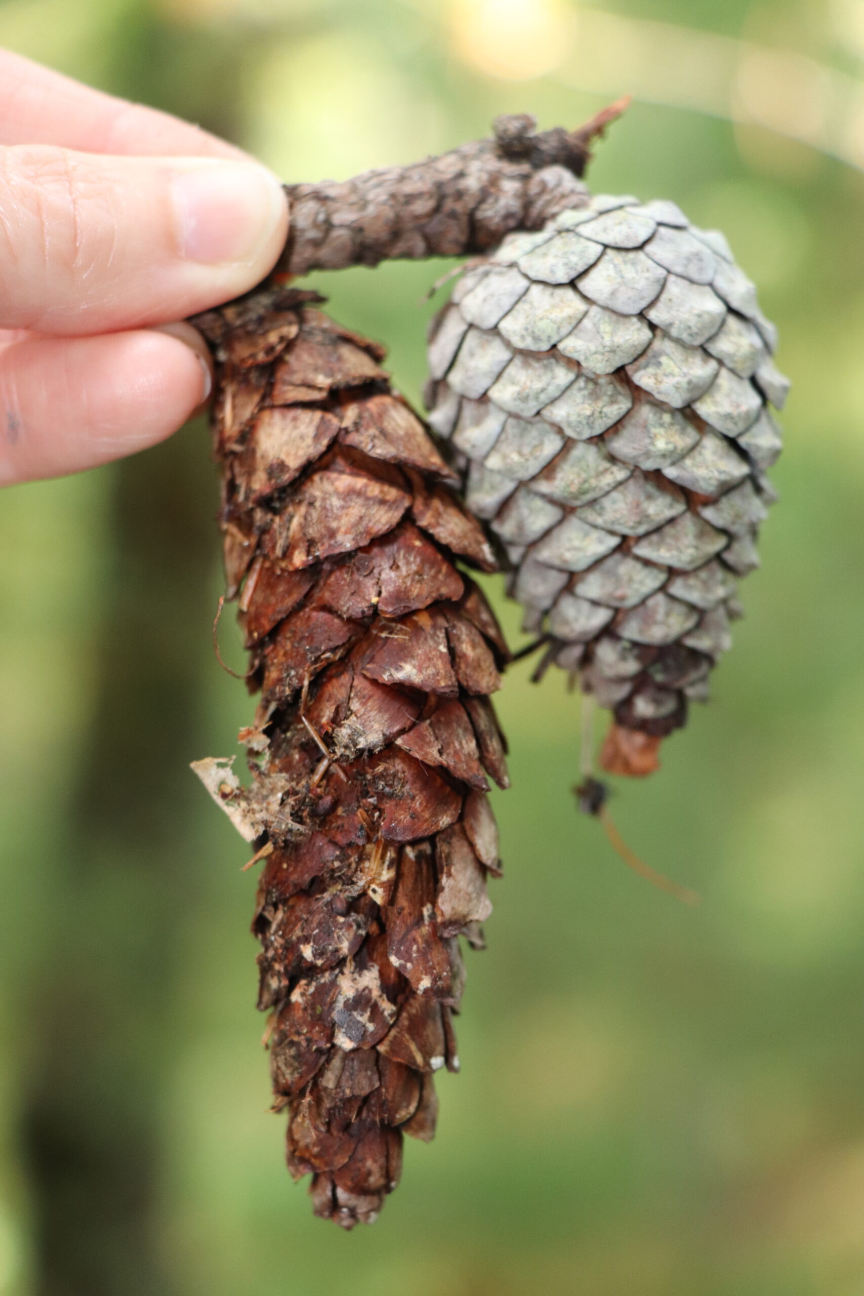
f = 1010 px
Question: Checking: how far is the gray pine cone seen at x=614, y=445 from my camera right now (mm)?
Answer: 110

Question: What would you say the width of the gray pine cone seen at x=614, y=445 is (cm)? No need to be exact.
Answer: 4

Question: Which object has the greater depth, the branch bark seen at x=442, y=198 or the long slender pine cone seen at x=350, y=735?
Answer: branch bark

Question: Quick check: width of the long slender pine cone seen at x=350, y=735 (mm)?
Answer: 30

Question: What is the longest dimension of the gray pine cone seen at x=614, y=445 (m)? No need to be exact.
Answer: 0.06

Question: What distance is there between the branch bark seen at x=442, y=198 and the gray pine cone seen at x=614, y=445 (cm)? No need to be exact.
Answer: 4

